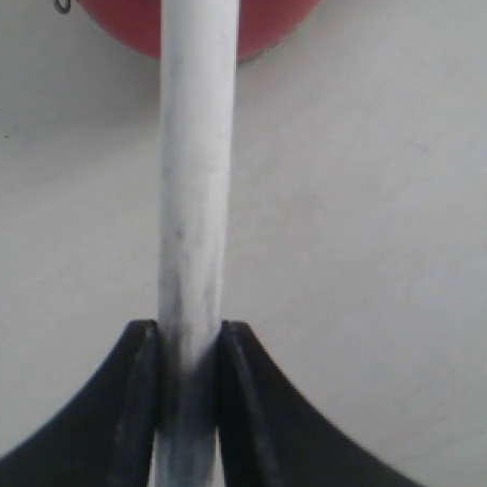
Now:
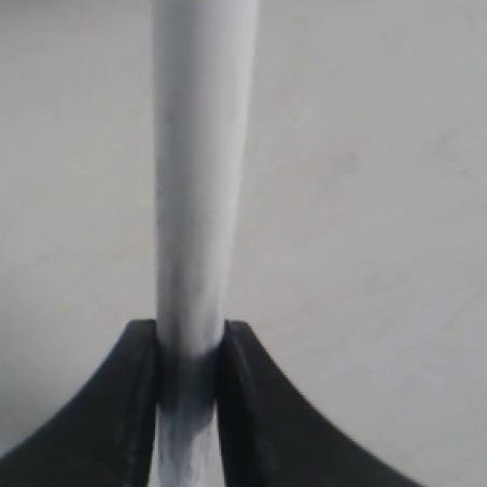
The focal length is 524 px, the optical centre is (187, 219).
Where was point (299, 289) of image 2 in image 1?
[303, 284]
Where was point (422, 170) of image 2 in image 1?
[362, 199]
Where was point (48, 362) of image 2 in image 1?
hidden
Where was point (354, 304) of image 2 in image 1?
[340, 290]
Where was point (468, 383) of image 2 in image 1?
[436, 338]
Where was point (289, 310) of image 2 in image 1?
[299, 298]
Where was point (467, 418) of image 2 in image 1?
[443, 365]
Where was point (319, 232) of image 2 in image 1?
[308, 245]
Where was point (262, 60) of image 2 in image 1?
[255, 154]
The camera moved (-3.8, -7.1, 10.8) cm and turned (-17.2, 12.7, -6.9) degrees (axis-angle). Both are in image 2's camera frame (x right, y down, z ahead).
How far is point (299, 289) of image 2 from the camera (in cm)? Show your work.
Same point in image 1: (303, 284)
Lens distortion: small
Without the rotation = (303, 284) rotated by (17.2, -12.7, 6.9) degrees = (186, 132)
Shift in y = 132 - 289 = -157 px
Pixels from centre = 132 - 219 = -87 px
Depth = (focal length * move down - pixels from centre * move ahead) / shift = (524 * (-7.1) - (-87) * 10.8) / (-157) = (-3720.4 - (-939.6)) / (-157) = -2780.8 / (-157) = 17.7 cm
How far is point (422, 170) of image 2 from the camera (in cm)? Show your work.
Same point in image 1: (362, 199)
Lens distortion: small
Without the rotation = (362, 199) rotated by (17.2, -12.7, 6.9) degrees = (256, 54)
Shift in x = 256 - 422 = -166 px
Pixels from centre = 256 - 187 = 69 px
Depth = (focal length * move right - pixels from centre * move ahead) / shift = (524 * (-3.8) - 69 * 10.8) / (-166) = (-1991.2 - 745.2) / (-166) = -2736.4 / (-166) = 16.5 cm
